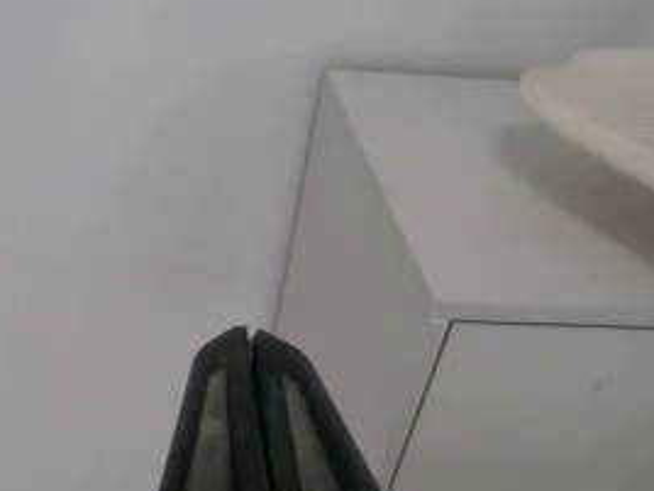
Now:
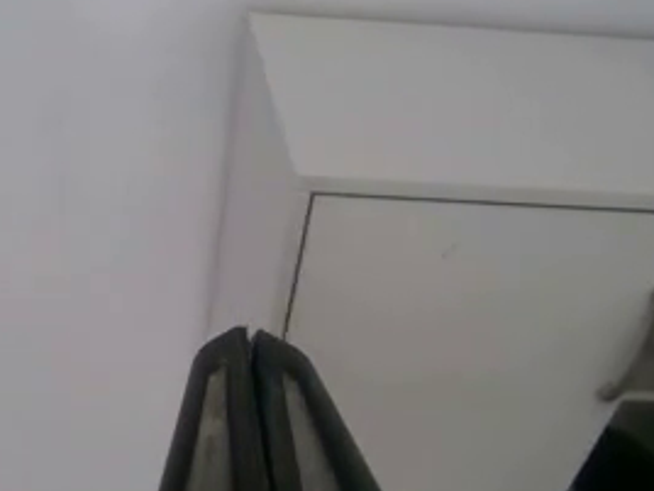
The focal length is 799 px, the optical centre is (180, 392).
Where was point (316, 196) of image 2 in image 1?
[455, 324]
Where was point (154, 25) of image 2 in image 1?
[217, 80]
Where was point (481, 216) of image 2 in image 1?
[650, 342]
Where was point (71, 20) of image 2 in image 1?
[122, 75]
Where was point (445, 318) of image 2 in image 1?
[587, 451]
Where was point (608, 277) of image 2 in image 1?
out of view
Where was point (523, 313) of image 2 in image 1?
out of view
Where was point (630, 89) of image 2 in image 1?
out of view
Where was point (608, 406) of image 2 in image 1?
out of view
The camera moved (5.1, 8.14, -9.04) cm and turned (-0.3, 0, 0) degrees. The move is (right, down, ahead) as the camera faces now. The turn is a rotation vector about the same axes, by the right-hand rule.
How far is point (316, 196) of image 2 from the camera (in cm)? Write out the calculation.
Match in image 1: (455, 324)
Lens distortion: small
With the camera's turn undone = (455, 324) rotated by (0.3, 0, 0) degrees = (455, 320)
Parallax in x = 455 - 316 = 139 px
Pixels from centre = 455 - 180 = 275 px
Depth = (focal length * move right - pixels from centre * move ahead) / parallax = (799 * 5.1 - 275 * (-9.04)) / 139 = (4074.9 - (-2486)) / 139 = 6560.9 / 139 = 47.2 cm
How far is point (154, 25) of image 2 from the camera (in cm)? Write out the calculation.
Match in image 1: (217, 80)
Lens distortion: small
With the camera's turn undone = (217, 80) rotated by (0.3, 0, 0) degrees = (217, 75)
Parallax in x = 217 - 154 = 63 px
Pixels from centre = 217 - 180 = 37 px
Depth = (focal length * move right - pixels from centre * move ahead) / parallax = (799 * 5.1 - 37 * (-9.04)) / 63 = (4074.9 - (-334.48)) / 63 = 4409.38 / 63 = 70.0 cm
